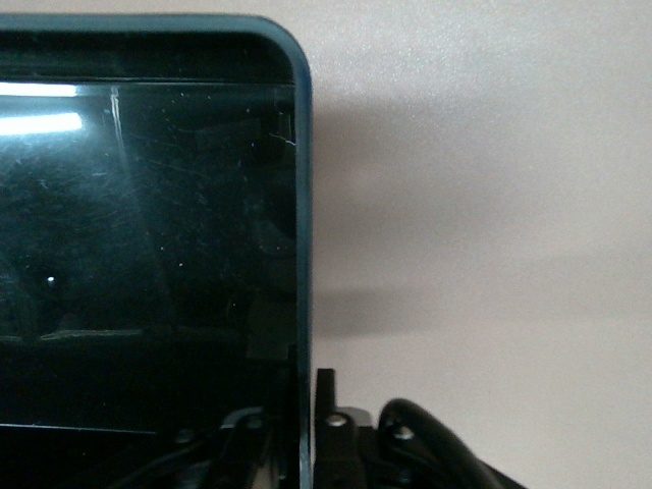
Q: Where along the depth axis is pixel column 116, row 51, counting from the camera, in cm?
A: Approx. 12.9 cm.
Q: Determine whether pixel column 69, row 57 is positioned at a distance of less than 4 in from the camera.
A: No.
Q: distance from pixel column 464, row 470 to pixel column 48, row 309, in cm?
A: Approx. 25.0 cm.
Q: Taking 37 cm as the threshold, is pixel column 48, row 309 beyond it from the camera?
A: No.
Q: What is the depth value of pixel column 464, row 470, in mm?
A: Approx. 93 mm.
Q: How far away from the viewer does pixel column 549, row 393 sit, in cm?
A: Approx. 24.5 cm.
